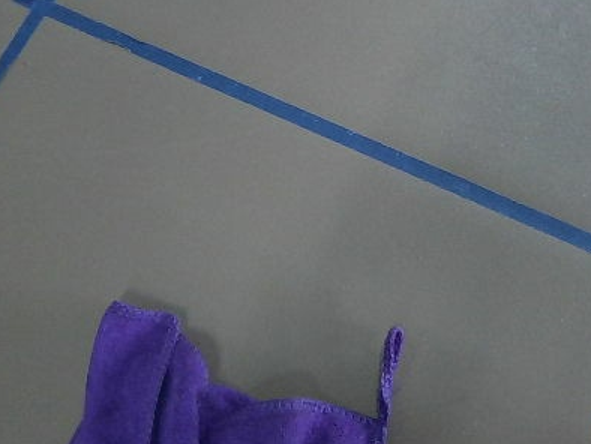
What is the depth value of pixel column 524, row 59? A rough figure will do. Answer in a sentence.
The estimated depth of pixel column 524, row 59 from the camera is 40 centimeters.

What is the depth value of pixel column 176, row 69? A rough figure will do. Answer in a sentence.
The estimated depth of pixel column 176, row 69 from the camera is 42 centimeters.

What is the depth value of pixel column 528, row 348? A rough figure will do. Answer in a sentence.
The estimated depth of pixel column 528, row 348 from the camera is 36 centimeters.

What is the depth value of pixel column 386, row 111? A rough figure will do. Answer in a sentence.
The estimated depth of pixel column 386, row 111 from the camera is 40 centimeters.

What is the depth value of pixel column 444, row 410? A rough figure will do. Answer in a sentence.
The estimated depth of pixel column 444, row 410 from the camera is 36 centimeters.

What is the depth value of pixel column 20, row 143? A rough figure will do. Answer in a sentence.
The estimated depth of pixel column 20, row 143 from the camera is 42 centimeters.

